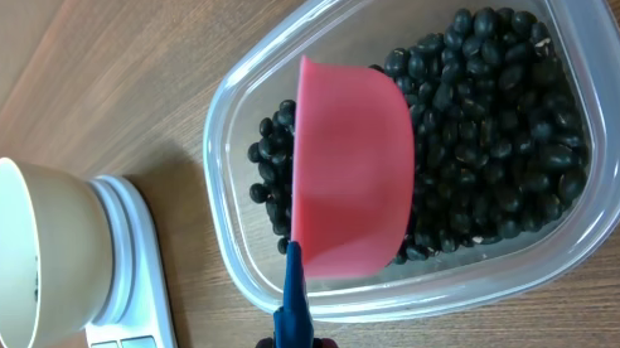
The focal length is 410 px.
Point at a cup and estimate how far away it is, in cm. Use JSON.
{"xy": [47, 252], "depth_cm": 29.0}
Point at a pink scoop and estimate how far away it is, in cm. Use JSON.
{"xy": [352, 164], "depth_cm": 11.1}
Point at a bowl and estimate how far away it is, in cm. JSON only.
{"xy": [363, 19], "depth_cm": 15.6}
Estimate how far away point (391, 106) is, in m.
0.12
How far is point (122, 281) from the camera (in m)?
0.34
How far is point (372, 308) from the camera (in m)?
0.14
